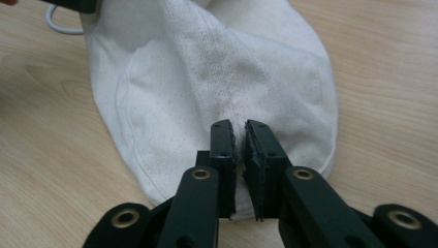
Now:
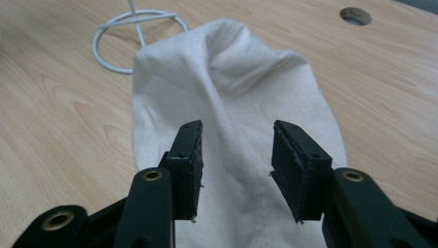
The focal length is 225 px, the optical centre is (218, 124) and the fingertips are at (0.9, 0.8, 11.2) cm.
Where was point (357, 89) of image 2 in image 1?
[331, 7]
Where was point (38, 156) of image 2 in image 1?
out of view
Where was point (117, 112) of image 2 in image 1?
[73, 66]
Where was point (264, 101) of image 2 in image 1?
[229, 21]
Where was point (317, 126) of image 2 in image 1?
[290, 32]
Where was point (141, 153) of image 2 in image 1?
[98, 89]
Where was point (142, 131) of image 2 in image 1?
[97, 67]
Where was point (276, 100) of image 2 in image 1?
[242, 18]
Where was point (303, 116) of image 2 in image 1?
[273, 25]
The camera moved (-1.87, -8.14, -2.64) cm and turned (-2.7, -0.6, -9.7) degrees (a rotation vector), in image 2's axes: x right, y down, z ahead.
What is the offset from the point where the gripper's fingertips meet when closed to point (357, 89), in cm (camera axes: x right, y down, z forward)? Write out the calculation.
Same point in image 1: (331, 7)
Lens distortion: small
Corrected for the turn = (331, 7) rotated by (2.7, 0.6, 9.7) degrees = (356, 14)
Disparity in y = 14 - 89 = -75 px
Pixels from centre = 14 - 124 = -110 px
Depth = (focal length × move down - pixels from centre × move ahead) / disparity = (225 × (-8.14) - (-110) × (-2.64)) / (-75) = (-1831.5 - 290.4) / (-75) = -2121.9 / (-75) = 28.3 cm
Right of the camera ≈ 17.8 cm
Down from the camera ≈ -4.5 cm
Offset = (right, down, depth) - fingertips = (17.8, -4.5, 28.3) - (0.9, 0.8, 11.2) = (16.9, -5.3, 17.1) cm
Between the fingers? no
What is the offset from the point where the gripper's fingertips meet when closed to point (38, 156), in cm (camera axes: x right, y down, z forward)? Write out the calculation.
Same point in image 1: out of view, so can't triangulate
Depth by eye ≈ 23.0 cm
Right of the camera ≈ -18.6 cm
Down from the camera ≈ 3.3 cm
Offset = (right, down, depth) - fingertips = (-18.6, 3.3, 23.0) - (0.9, 0.8, 11.2) = (-19.5, 2.5, 11.8) cm
Between the fingers? no
